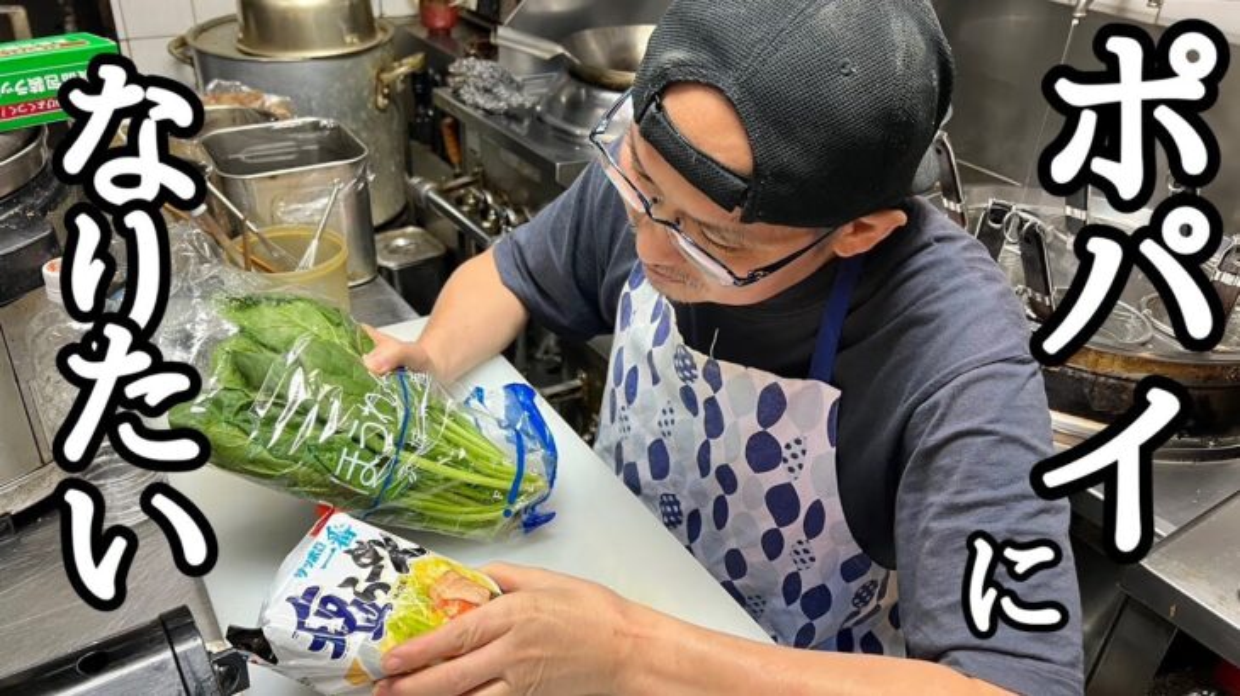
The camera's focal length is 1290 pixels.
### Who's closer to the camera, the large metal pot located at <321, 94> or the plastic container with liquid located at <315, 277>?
the plastic container with liquid

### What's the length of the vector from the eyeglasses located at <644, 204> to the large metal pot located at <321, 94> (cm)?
96.8 centimetres

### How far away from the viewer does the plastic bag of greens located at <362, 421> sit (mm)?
963 millimetres

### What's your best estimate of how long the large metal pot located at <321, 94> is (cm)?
33.3 centimetres

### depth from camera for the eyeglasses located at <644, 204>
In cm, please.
95.1 centimetres

